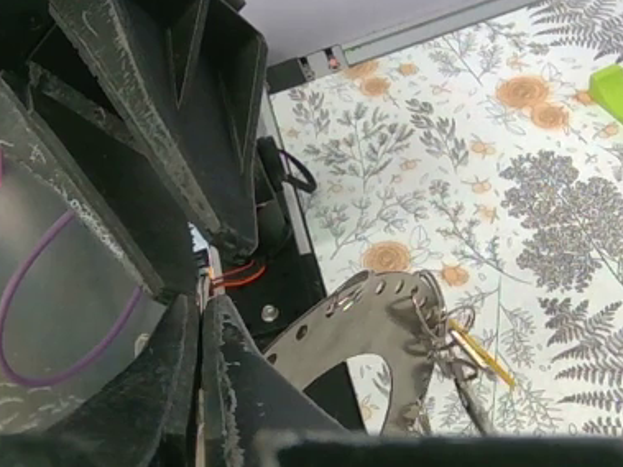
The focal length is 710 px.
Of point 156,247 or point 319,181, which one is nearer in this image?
point 156,247

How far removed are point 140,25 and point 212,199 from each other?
5.7 cm

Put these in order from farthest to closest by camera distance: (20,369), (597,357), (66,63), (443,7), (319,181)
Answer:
(443,7) → (319,181) → (20,369) → (597,357) → (66,63)

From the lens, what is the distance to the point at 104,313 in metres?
0.637

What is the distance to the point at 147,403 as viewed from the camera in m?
0.086

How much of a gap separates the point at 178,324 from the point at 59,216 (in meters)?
0.666

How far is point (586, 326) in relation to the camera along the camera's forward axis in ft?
1.764

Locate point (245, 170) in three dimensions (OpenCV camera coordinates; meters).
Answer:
(-0.017, -0.016, 0.181)

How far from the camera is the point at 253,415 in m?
0.083

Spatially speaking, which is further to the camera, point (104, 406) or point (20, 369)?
point (20, 369)

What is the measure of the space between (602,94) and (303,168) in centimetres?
26.5

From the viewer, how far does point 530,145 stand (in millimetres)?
654

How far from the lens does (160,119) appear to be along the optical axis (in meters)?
0.160

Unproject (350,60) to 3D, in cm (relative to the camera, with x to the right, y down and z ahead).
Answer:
(4.1, -19.4, 80.8)

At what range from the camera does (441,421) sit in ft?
1.695

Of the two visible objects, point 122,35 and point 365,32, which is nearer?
point 122,35

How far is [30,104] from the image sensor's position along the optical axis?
17.5cm

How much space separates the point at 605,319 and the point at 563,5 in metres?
0.369

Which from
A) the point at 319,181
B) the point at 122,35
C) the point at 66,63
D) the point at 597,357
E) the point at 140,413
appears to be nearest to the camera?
the point at 140,413

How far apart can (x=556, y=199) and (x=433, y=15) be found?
0.331m

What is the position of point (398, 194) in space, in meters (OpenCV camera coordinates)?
(0.074, -0.035, 0.650)

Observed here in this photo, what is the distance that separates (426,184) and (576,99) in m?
0.157

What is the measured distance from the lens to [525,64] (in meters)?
0.719
